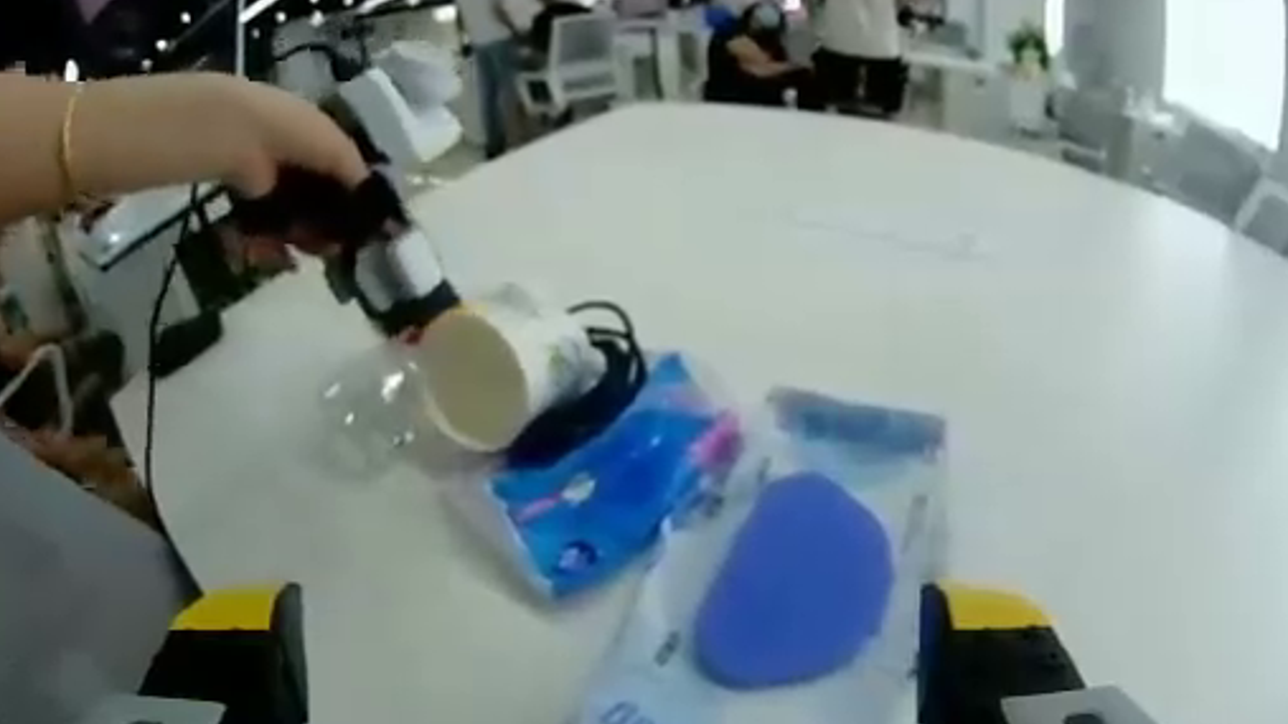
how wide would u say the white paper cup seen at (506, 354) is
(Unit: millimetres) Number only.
91
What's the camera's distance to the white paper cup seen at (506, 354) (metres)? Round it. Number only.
0.25
